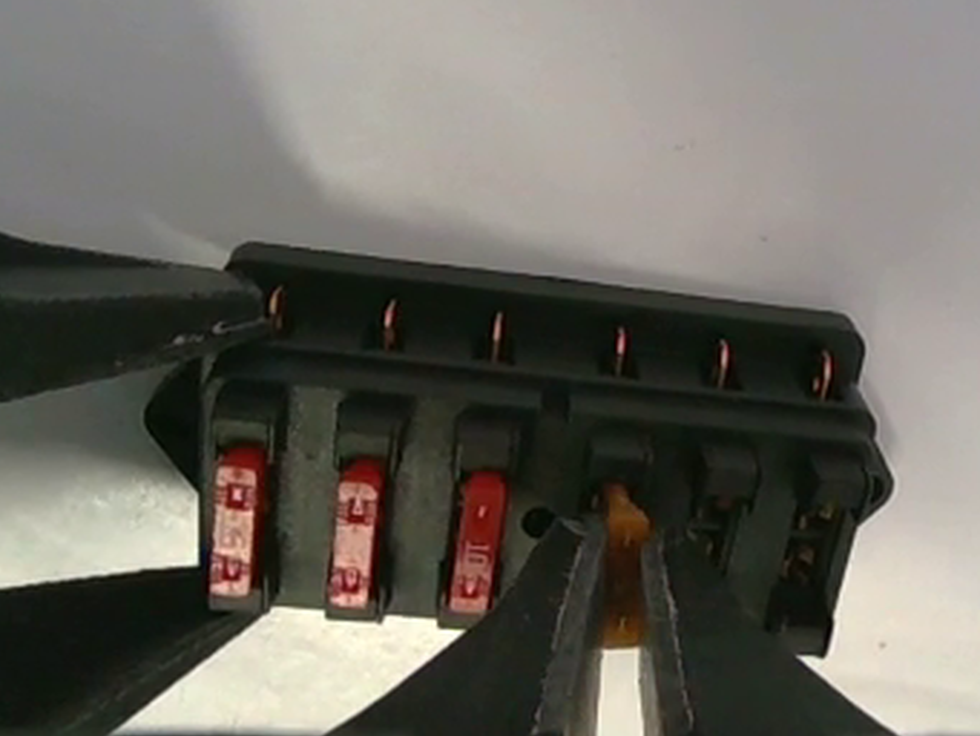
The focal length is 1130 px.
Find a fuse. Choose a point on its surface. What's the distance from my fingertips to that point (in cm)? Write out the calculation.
Where the fingertips would meet: pixel (597, 547), depth ≈ 14.9 cm
Fuse: pixel (360, 481), depth ≈ 14.5 cm
Ahead = object depth - fingertip depth = 14.5 - 14.9 = -0.4 cm
Right of the fingertips ≈ -3.0 cm
Down from the fingertips ≈ -0.9 cm
Distance = √(ahead² + right² + down²) = √((-0.4)² + (-3.0)² + (-0.9)²) = 3.2 cm
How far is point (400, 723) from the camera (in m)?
0.08
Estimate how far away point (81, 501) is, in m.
0.18
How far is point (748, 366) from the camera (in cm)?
16.6
